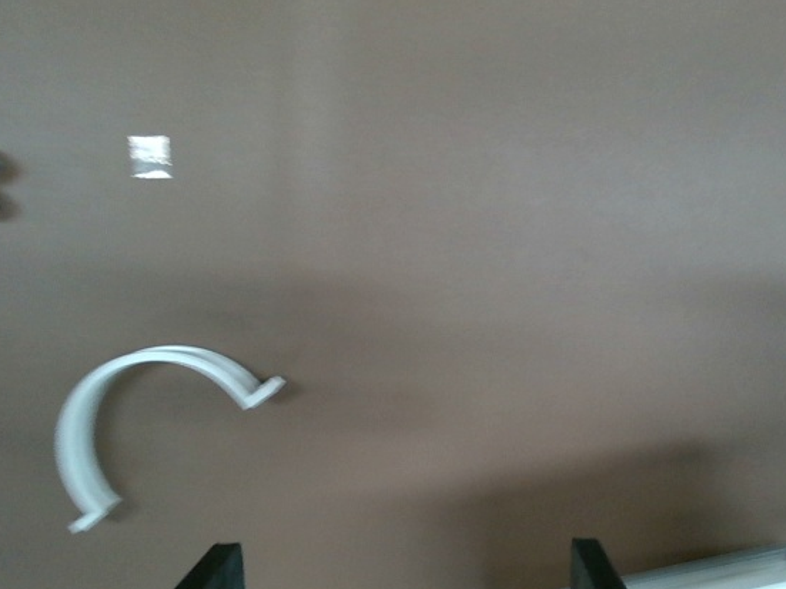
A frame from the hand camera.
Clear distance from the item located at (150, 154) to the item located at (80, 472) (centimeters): 12.5 cm
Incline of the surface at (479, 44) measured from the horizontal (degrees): 0°
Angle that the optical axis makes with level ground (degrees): 84°
